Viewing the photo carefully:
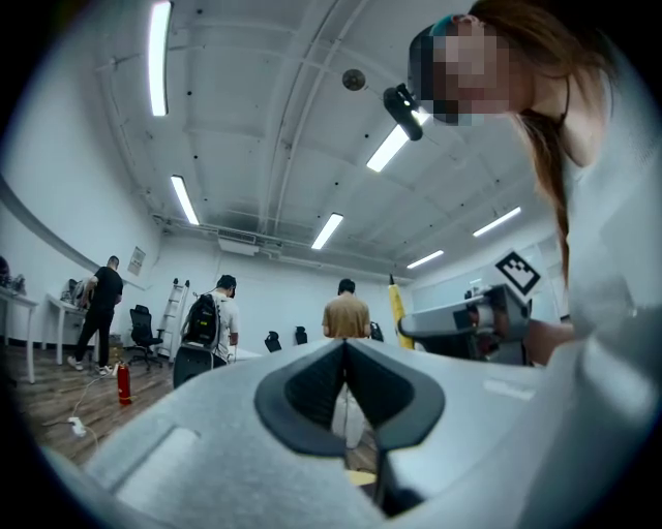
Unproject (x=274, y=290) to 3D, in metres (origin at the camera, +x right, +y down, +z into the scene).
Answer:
(-1.418, 0.664, 3.431)

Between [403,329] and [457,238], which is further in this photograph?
[457,238]

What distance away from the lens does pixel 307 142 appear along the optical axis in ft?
6.09

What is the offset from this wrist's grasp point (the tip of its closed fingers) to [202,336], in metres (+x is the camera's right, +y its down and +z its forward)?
(-0.997, 0.497, 0.768)

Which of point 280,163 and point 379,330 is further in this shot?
point 280,163

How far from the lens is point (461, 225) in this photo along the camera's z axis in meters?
3.48

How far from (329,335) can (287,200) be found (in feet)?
8.64

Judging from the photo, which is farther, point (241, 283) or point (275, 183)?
point (241, 283)

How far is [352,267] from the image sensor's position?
4336mm

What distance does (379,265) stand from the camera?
189.02 inches

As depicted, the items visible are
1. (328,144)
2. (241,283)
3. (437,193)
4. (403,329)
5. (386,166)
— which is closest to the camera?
(403,329)

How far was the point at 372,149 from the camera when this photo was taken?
6.496ft

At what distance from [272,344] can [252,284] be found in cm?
159.2

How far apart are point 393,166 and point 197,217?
3.44 metres

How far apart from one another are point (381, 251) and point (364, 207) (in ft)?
6.85

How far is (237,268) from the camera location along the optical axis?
3.25 meters

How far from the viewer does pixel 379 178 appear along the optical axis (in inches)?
98.05

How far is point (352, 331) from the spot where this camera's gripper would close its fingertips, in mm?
1250

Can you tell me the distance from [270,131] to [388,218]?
2911 mm

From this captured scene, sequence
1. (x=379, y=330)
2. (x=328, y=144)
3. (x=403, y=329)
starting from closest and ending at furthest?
(x=403, y=329) < (x=379, y=330) < (x=328, y=144)

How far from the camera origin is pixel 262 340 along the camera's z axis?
292.7 centimetres

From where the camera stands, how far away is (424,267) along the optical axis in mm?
4852

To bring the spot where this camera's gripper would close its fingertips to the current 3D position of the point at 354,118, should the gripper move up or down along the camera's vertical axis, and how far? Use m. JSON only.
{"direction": "up", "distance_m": 1.904}

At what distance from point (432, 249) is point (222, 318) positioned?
5387 millimetres

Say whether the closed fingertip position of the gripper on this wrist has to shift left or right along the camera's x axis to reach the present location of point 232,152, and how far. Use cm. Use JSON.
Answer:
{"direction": "left", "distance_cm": 152.1}

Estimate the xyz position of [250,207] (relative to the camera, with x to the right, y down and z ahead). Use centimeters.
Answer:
(-170.5, -110.7, 280.1)

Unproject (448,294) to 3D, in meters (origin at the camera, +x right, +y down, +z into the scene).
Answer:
(3.212, 0.941, 3.849)
